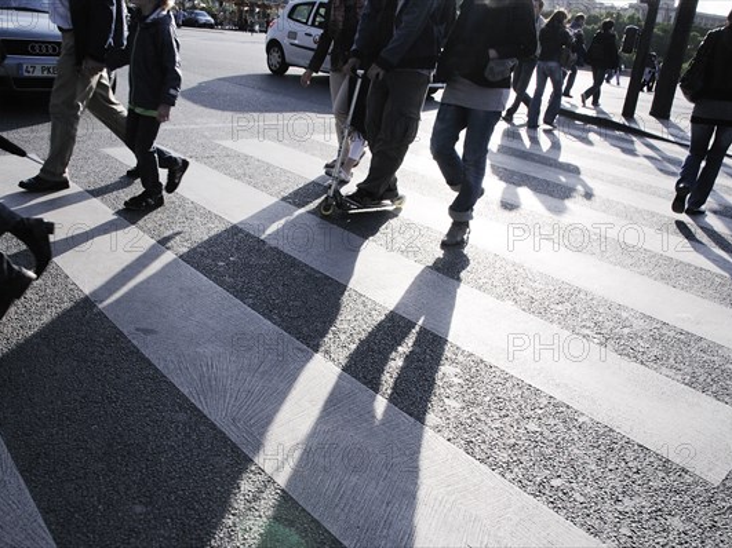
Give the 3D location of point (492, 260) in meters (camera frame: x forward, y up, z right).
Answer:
(4.51, 0.09, 0.88)

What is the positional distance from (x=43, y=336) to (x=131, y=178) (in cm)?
273

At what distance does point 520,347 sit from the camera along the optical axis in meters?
3.37

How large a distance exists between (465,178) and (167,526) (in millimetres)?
3285

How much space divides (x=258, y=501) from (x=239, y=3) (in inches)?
2196

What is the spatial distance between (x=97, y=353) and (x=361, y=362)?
118cm

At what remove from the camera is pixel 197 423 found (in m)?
2.51

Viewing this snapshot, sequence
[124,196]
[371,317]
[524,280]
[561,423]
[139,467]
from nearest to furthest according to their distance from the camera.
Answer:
[139,467]
[561,423]
[371,317]
[524,280]
[124,196]

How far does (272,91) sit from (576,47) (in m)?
8.04

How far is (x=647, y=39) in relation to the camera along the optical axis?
1349 centimetres

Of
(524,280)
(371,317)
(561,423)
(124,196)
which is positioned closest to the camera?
(561,423)

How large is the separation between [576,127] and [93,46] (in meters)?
9.23

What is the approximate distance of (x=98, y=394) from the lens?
261 cm

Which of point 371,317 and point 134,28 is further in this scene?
point 134,28

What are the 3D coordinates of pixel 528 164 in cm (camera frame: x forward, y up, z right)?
(769, 129, 191)

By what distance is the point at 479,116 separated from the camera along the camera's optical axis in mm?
4437

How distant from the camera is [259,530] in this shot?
2.03 meters

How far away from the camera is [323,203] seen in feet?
16.4

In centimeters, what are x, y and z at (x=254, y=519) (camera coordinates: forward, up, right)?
(207, -78, -35)

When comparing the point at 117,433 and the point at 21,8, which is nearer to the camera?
the point at 117,433

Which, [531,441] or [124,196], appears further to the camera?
[124,196]

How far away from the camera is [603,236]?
211 inches

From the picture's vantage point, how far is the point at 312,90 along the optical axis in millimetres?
12728
